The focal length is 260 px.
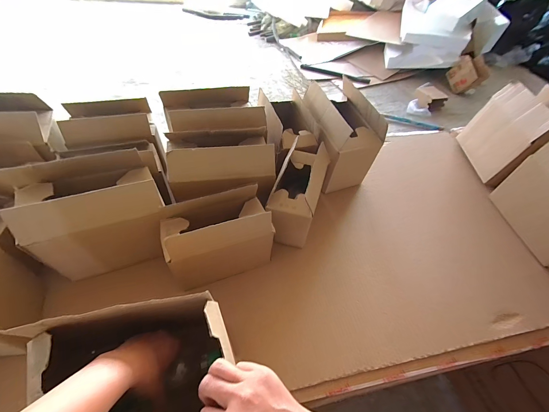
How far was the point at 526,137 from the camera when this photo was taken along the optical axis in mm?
723

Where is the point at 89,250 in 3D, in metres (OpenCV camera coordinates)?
(-0.349, 0.084, 0.483)

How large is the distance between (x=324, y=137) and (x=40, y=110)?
67.1cm

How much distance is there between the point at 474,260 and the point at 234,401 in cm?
90.0

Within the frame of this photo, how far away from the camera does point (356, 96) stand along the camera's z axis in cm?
69.4

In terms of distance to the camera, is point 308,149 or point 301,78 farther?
point 301,78

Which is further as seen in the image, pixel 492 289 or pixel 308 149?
pixel 492 289

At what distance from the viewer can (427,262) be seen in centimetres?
94.1

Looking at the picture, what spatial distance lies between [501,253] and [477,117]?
45.7cm

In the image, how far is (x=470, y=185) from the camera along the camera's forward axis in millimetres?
811

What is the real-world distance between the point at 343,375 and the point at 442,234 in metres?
0.673

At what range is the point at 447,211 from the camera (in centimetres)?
87.8

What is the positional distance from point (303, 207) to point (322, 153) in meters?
0.155

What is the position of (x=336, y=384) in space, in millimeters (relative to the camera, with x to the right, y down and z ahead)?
(111, 320, 461)

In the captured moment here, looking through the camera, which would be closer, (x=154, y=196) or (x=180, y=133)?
(x=154, y=196)

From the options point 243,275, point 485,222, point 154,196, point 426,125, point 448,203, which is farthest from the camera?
point 426,125

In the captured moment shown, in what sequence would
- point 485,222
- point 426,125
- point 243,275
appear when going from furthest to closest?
point 426,125, point 485,222, point 243,275

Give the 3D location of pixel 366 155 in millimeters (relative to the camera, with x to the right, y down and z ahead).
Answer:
(257, -142, 717)

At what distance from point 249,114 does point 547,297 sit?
2.967ft

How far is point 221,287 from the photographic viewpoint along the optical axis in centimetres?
63.2

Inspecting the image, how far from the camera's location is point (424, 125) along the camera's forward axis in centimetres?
244.8

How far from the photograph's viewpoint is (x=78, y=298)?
54.2 cm

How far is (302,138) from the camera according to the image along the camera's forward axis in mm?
673
